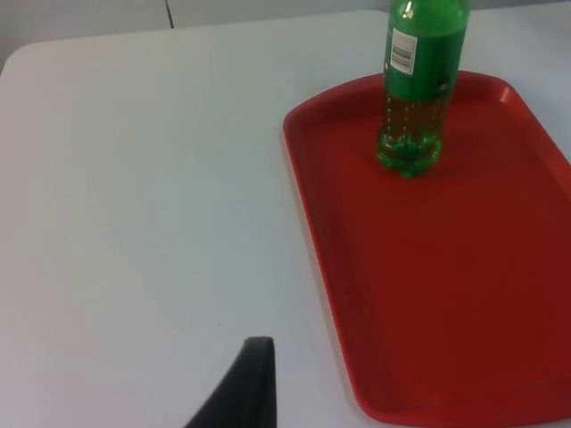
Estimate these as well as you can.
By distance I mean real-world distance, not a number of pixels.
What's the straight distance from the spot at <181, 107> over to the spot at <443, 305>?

~36.3 cm

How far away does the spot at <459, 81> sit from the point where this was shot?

~59.7 cm

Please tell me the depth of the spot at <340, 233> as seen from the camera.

~49.5 cm

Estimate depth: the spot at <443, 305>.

~44.4 cm

